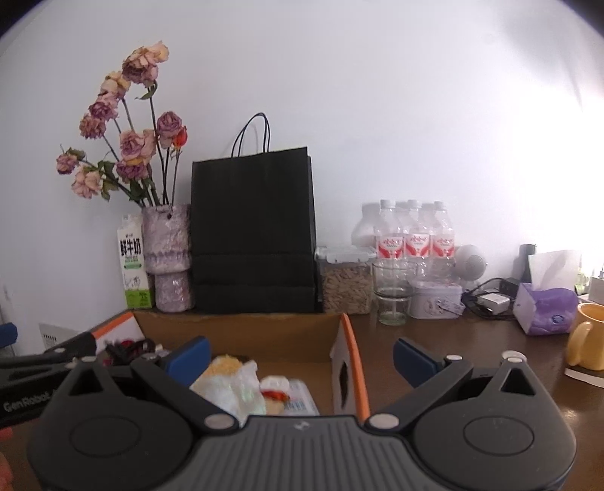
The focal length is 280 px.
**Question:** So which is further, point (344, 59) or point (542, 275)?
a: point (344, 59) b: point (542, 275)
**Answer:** a

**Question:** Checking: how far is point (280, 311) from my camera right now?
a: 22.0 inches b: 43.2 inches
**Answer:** a

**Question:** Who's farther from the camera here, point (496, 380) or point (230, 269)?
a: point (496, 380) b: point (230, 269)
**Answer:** b

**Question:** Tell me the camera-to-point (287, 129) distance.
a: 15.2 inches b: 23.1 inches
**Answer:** b

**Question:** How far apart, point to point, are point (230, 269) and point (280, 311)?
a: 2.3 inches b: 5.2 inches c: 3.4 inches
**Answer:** b

